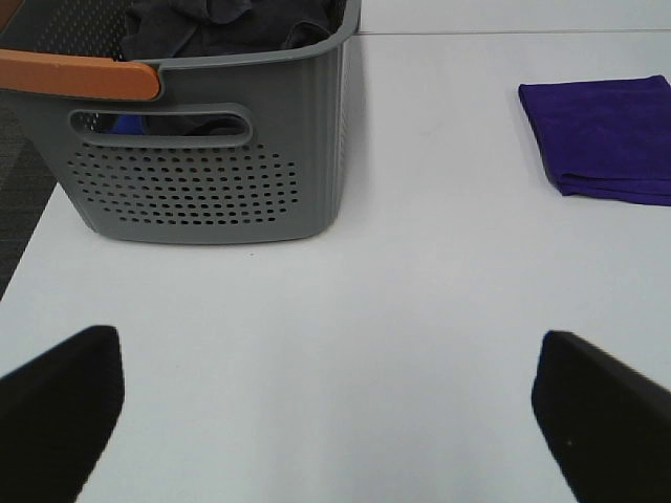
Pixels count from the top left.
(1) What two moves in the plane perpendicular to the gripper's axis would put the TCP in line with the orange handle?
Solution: left 14.9 cm, up 4.8 cm
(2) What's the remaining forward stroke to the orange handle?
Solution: approx. 22.5 cm
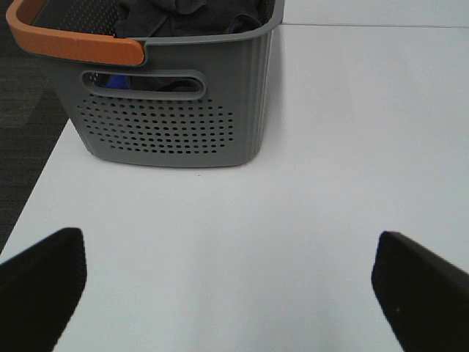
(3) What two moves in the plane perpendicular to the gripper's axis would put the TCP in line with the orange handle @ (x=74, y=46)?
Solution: left 13.7 cm, up 5.2 cm
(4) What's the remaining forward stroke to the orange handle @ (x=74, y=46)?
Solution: approx. 23.8 cm
